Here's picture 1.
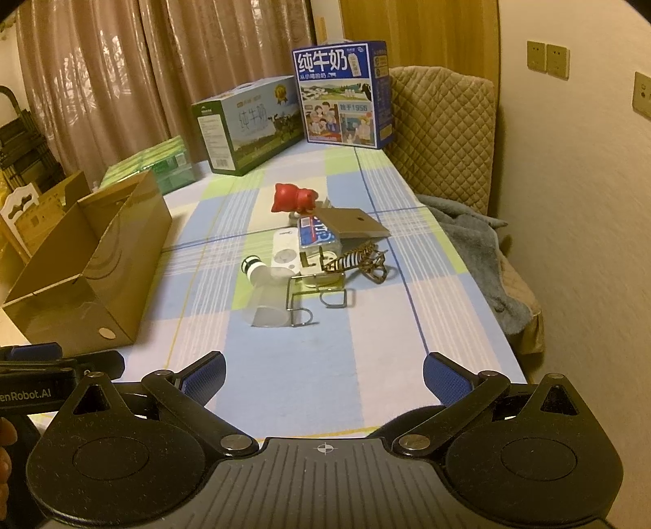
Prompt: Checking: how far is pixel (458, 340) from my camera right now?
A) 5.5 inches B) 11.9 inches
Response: B

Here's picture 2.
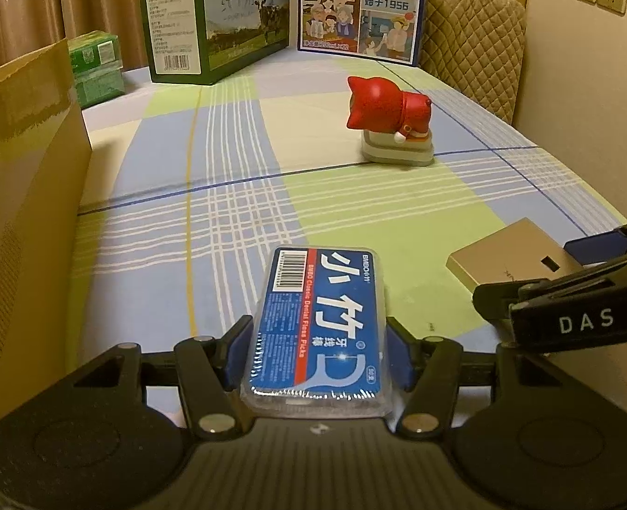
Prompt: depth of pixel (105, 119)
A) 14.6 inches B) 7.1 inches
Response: A

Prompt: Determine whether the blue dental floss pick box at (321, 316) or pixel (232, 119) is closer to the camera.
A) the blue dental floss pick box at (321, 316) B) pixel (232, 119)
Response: A

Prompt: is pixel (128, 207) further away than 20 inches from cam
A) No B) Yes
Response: A

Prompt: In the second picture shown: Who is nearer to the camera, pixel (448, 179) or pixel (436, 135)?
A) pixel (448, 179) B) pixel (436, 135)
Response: A

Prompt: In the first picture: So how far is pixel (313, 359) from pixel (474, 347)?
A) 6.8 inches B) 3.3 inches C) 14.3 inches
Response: A

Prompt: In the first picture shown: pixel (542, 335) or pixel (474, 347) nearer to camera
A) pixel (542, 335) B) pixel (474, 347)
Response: B

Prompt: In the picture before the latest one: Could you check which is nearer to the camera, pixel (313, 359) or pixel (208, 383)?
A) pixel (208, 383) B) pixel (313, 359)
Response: A

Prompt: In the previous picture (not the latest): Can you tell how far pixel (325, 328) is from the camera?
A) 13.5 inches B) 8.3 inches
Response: A

